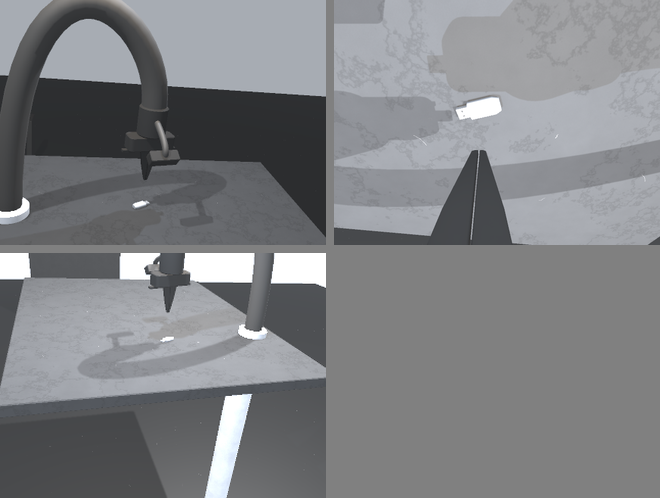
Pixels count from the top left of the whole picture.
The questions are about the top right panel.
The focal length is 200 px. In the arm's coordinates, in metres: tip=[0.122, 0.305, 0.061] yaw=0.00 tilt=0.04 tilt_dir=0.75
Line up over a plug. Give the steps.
Plug: pixel (479, 108)
Where the gripper would land: (482, 91)
Offset right in the picture ≈ -0.002 m
Offset up in the picture ≈ -0.013 m
Picture right, in the arm's axes = (cos(yaw), sin(yaw)) = (cos(0.00), sin(0.00)) = (1.000, 0.000)
Picture up, in the arm's axes = (-sin(yaw), cos(yaw)) = (0.000, 1.000)
Move = offset right × picture right + offset up × picture up = -0.002 × (1.000, 0.000) + (-0.013) × (0.000, 1.000) = (-0.002, -0.013) m
New position = tip + move = (0.122, 0.305) + (-0.002, -0.013) = (0.120, 0.292) m
Length of the move = √((-0.002)² + (-0.013)²) = 0.013 m
Lined up before the move (within 0.02 m)? 0.013 < 0.02, so yes
